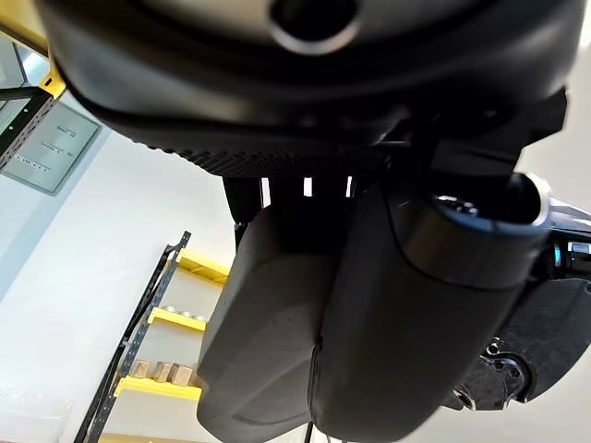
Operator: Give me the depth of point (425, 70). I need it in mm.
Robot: I'd say 47mm.
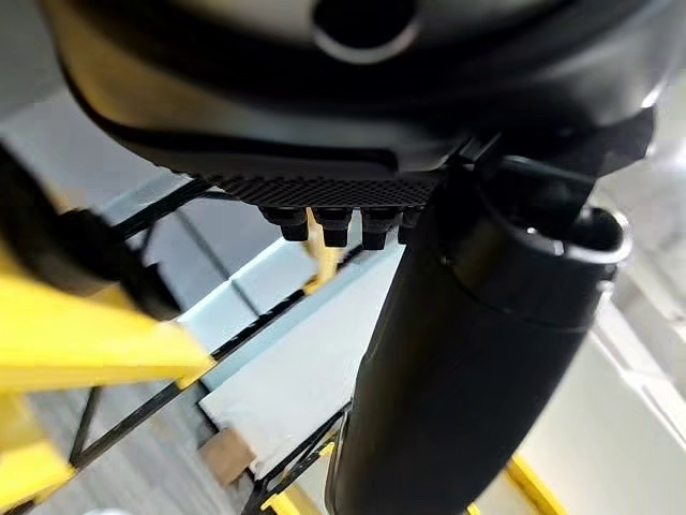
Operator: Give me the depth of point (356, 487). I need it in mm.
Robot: I'd say 73mm.
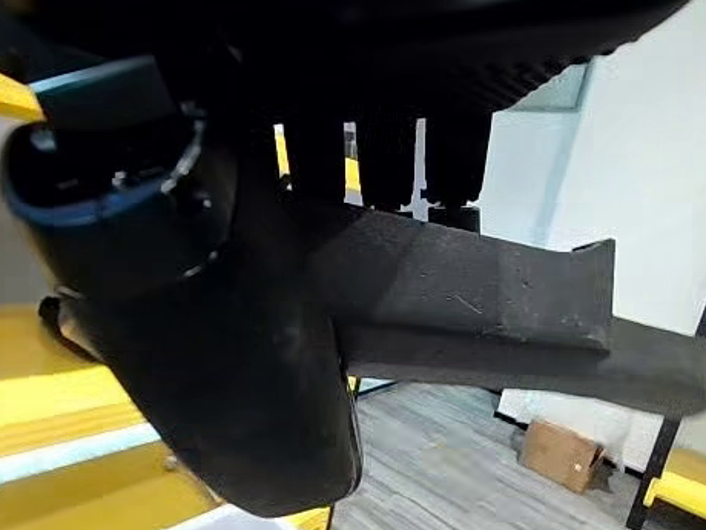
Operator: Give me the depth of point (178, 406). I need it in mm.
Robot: I'd say 70mm.
